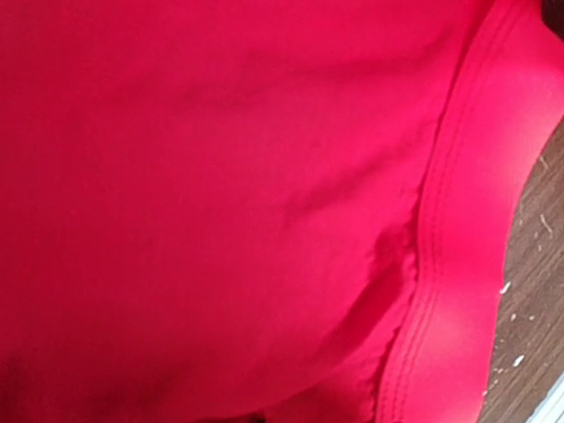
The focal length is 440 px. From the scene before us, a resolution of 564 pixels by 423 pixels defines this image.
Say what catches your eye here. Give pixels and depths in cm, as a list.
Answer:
- red cloth (193, 154): 7.5 cm

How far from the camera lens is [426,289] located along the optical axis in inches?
3.93

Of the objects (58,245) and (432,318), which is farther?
(432,318)

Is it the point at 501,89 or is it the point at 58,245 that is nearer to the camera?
the point at 58,245

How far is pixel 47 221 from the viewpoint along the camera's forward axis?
66mm

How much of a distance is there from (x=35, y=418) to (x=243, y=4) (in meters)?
0.086

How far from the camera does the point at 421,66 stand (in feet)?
0.303

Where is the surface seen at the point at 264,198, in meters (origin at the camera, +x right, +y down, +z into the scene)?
(-0.003, -0.002, 0.083)

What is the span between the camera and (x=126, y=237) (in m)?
0.072

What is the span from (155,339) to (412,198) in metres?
0.064

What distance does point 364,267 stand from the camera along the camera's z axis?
0.096 m

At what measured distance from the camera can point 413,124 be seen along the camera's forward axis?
95mm

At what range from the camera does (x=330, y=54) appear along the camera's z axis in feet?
0.272

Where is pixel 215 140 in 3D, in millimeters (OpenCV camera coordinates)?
(-12, -13, 77)

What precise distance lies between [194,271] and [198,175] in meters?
0.017

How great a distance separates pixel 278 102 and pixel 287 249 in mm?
29

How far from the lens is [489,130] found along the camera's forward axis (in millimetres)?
100
